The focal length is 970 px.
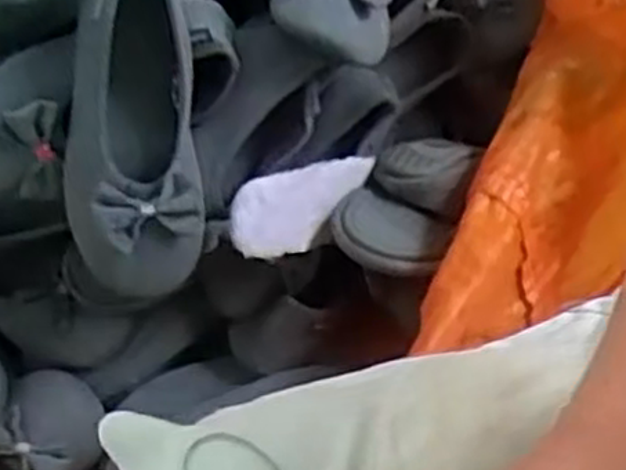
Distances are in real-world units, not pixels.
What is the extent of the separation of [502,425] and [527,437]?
0.48 inches

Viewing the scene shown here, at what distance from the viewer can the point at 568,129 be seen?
35.00 inches

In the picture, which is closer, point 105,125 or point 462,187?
point 105,125

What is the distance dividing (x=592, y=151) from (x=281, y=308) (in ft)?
1.073

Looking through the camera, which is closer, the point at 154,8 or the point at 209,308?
the point at 154,8

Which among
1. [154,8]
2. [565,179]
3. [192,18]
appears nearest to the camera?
[154,8]

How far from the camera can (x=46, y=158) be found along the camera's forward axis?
2.341 ft

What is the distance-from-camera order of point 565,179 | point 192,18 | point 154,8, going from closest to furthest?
point 154,8 < point 192,18 < point 565,179

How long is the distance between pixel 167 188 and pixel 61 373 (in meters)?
0.204

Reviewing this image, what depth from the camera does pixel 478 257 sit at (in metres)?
0.763

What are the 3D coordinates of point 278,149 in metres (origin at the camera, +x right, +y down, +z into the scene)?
(-0.029, -0.070, 0.821)

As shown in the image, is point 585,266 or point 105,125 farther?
point 585,266

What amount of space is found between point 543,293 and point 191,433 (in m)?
0.487

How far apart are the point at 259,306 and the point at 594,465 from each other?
547 millimetres

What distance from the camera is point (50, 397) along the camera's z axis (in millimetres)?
775

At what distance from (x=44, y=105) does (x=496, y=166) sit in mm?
362

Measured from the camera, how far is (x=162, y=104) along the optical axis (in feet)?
2.401

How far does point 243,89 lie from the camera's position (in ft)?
2.533

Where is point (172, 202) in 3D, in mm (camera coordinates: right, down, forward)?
(-100, -22, 693)

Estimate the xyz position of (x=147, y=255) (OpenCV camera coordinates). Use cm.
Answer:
(-11.9, 1.5, 70.0)

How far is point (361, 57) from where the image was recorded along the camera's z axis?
792 mm

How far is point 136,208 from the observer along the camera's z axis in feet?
2.246

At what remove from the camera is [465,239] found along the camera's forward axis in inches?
30.89
